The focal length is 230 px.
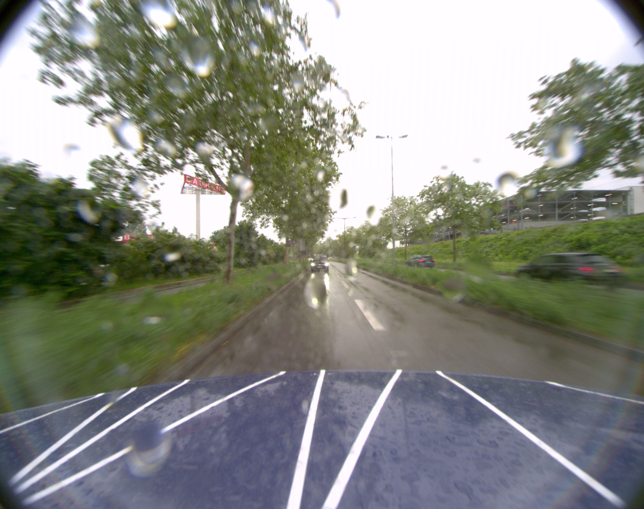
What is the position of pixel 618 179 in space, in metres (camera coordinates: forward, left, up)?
(10.70, -13.97, 3.67)

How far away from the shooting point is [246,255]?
30.5 meters

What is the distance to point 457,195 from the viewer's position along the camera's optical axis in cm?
2289

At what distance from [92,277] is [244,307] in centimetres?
871

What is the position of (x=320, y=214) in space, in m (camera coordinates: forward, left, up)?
(22.00, 0.28, 4.12)

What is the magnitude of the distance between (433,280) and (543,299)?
174 inches

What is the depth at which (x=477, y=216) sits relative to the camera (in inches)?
890

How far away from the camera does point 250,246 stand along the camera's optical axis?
31058 mm

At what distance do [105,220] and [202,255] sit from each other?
9.84m

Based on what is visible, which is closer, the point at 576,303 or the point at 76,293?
the point at 576,303

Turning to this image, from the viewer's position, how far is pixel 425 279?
9590 millimetres

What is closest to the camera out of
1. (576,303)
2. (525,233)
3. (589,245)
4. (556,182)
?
(576,303)

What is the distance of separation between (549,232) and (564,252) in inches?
356

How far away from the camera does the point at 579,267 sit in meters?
8.96

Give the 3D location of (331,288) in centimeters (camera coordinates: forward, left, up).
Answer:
(1141, -42, -158)

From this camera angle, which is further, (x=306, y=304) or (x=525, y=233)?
(x=525, y=233)

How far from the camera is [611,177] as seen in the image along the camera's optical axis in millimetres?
10920

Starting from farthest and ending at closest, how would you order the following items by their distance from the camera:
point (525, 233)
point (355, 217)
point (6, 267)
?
point (355, 217) > point (525, 233) > point (6, 267)

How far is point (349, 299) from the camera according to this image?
8.49 metres

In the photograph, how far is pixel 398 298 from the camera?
330 inches

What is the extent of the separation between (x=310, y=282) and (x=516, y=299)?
10.1 metres

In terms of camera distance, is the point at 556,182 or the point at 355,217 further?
the point at 355,217

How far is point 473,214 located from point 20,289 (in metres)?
29.7
